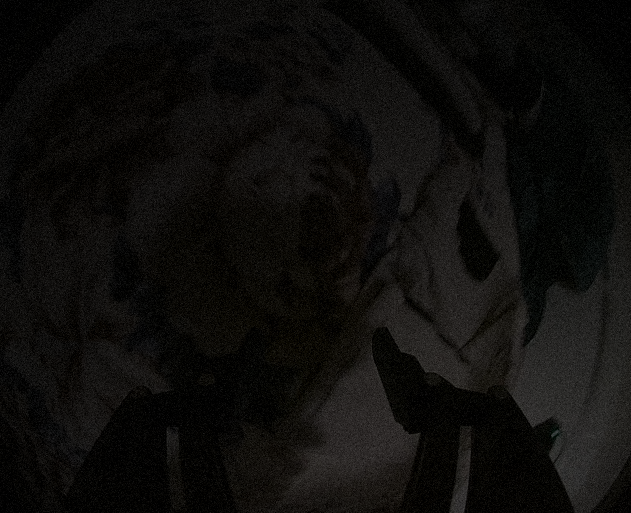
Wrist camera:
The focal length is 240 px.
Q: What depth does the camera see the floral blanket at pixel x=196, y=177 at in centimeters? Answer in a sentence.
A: Its depth is about 13.6 centimetres.
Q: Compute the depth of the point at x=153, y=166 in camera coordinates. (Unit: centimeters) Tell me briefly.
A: Looks like 12.0 centimetres.
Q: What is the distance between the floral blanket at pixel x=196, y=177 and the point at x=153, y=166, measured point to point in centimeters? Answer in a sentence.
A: My estimate is 3.2 centimetres.
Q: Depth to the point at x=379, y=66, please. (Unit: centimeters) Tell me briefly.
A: Somewhere near 20.4 centimetres.
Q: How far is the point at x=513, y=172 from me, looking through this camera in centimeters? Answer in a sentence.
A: That's 37.5 centimetres.
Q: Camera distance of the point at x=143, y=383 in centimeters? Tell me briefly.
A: Roughly 11.4 centimetres.
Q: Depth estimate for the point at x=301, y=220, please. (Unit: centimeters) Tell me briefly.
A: Approximately 17.1 centimetres.
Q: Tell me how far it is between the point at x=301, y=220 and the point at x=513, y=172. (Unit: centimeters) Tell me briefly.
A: Roughly 52.4 centimetres.
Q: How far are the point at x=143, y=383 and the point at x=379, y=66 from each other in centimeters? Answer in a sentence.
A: They're about 37.1 centimetres apart.
